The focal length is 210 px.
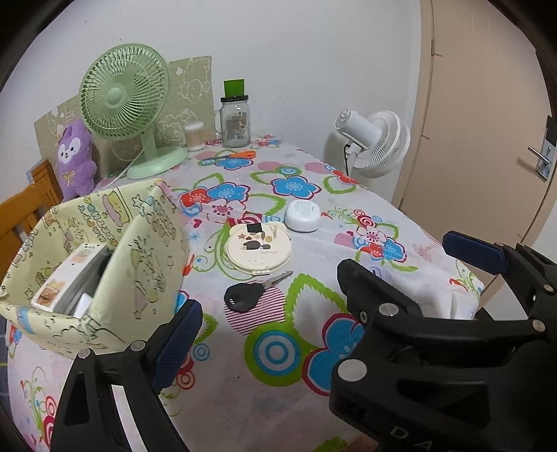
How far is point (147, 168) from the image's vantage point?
0.405 meters

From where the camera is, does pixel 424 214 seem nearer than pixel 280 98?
No

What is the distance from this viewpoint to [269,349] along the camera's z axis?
15.7cm

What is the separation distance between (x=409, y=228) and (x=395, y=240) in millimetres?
47

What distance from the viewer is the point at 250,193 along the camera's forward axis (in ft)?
1.091

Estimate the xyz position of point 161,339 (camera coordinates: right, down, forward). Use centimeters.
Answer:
(-5.0, 4.0, 7.2)

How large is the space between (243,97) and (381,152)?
0.477m

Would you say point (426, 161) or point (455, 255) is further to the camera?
point (426, 161)

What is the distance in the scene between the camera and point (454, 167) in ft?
2.538

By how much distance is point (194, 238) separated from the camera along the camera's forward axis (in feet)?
0.835

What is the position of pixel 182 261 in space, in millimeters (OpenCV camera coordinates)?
(-103, 20, 207)

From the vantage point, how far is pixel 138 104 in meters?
0.272

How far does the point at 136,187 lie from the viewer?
0.549ft

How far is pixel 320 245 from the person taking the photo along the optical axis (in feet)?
0.804

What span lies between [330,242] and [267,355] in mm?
149

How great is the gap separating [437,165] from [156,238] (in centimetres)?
124.8

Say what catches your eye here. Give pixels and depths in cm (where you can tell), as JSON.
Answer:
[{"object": "round cream compact", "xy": [257, 247], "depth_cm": 23.2}, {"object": "black car key", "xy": [243, 296], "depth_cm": 19.1}, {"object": "green desk fan", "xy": [125, 93], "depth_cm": 24.1}, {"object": "white carton", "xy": [70, 274]}, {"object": "purple plush", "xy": [75, 156]}, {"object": "cotton swab tub", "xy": [193, 136], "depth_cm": 49.0}]

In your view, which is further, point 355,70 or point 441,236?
point 441,236
